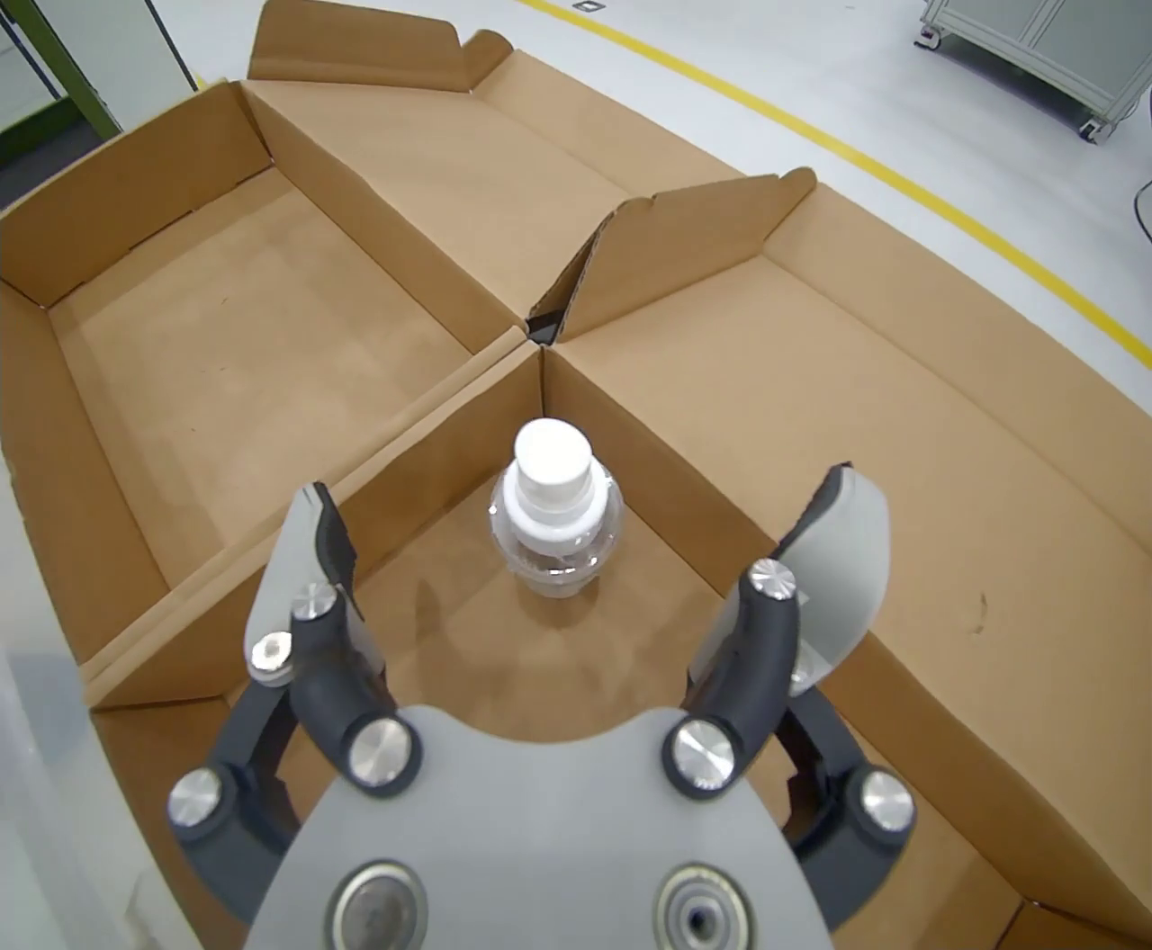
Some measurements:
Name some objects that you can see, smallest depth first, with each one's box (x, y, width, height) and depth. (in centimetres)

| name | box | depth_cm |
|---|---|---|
| brown cardboard box | [86, 0, 1066, 948] | 21.5 |
| brown cardboard box | [0, 85, 524, 581] | 27.1 |

